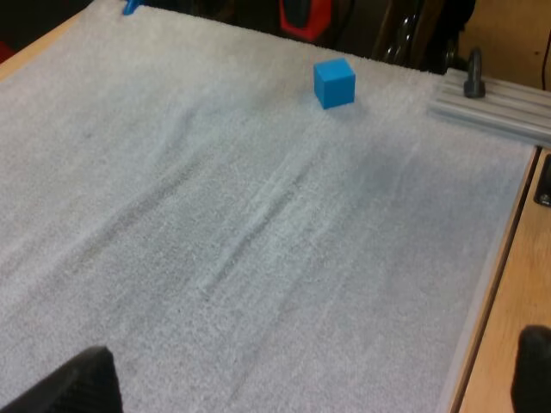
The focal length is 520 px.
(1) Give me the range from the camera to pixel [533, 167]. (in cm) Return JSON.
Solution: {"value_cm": 53.1}
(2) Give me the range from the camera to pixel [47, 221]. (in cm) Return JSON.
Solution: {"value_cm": 51.3}
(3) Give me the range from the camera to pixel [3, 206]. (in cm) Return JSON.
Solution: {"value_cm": 53.1}
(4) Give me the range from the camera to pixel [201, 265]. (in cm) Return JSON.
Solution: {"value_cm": 46.5}
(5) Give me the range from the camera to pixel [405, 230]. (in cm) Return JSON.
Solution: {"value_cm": 47.6}
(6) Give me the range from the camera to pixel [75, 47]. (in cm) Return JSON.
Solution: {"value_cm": 71.7}
